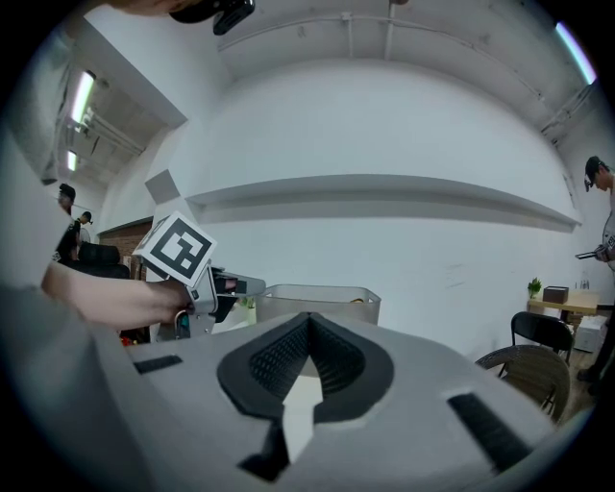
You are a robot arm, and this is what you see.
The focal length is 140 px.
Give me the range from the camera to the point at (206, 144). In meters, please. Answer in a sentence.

The point at (206, 144) sits 0.857 meters from the camera.

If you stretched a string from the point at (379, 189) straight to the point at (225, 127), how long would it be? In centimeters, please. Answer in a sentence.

From the point at (379, 189) to the point at (225, 127) it is 119.5 centimeters.

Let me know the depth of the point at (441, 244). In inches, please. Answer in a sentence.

The point at (441, 244) lies at roughly 24.2 inches from the camera.

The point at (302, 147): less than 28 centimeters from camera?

no

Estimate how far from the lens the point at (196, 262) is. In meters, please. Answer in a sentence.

The distance between the lens and the point at (196, 262) is 0.129 meters.

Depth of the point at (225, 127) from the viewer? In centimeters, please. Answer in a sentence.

The point at (225, 127) sits 85.2 centimeters from the camera.

